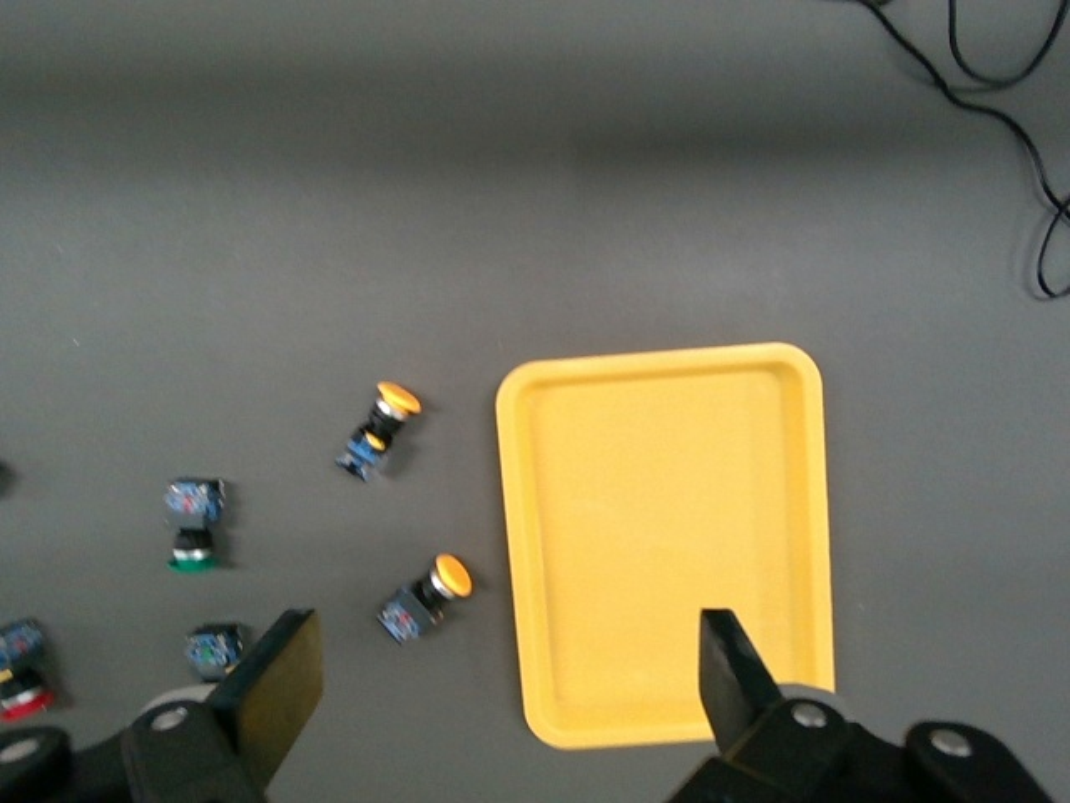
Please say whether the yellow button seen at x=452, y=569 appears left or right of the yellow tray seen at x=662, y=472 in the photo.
left

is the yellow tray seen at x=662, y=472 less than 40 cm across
yes

